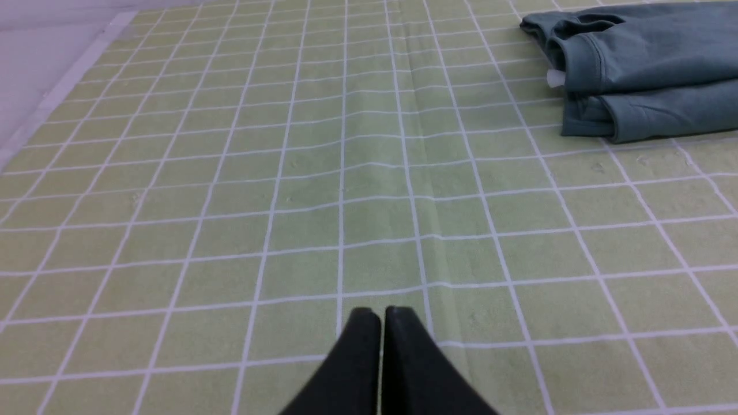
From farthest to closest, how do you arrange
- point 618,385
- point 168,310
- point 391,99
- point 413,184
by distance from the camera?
point 391,99
point 413,184
point 168,310
point 618,385

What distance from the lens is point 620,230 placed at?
31.3 centimetres

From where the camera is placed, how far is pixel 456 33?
1.812 ft

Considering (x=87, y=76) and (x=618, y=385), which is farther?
(x=87, y=76)

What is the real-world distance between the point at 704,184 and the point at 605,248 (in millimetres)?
95

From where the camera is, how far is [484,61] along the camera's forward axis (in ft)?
1.631

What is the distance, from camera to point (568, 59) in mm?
385

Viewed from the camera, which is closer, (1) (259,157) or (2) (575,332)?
(2) (575,332)

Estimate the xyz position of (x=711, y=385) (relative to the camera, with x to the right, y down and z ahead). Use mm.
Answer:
(154, 78, 236)

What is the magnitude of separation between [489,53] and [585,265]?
0.928ft

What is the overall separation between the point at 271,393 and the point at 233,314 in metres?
0.057

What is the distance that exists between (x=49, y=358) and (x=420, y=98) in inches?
12.99

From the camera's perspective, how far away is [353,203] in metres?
0.353

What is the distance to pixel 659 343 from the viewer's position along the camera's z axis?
0.834ft

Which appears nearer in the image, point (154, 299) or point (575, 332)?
point (575, 332)

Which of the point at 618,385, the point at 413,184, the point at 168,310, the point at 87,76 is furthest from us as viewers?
the point at 87,76

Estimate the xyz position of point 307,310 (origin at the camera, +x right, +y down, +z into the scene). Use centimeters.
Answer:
(-3.6, 5.3, 28.9)

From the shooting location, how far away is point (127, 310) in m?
0.301

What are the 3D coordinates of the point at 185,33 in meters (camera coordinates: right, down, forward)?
(-0.221, -0.214, 0.620)

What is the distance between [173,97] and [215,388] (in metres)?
0.328

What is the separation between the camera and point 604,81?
1.243 feet

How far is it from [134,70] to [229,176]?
24.8cm

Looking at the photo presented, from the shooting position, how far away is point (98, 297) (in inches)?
12.24
